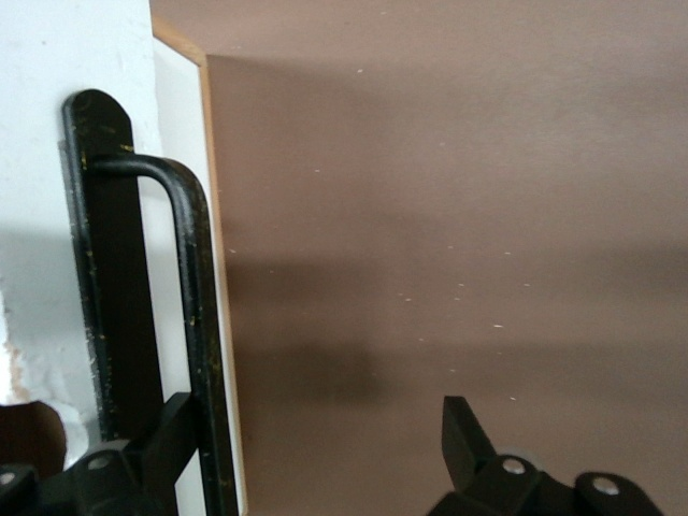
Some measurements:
In this image, the depth of the panel at <44, 129> is roughly 13.0 cm.
The camera depth at the handle bar at <194, 270> is 13.1 cm.
The surface at <415, 271> sits 28.4 cm from the camera.
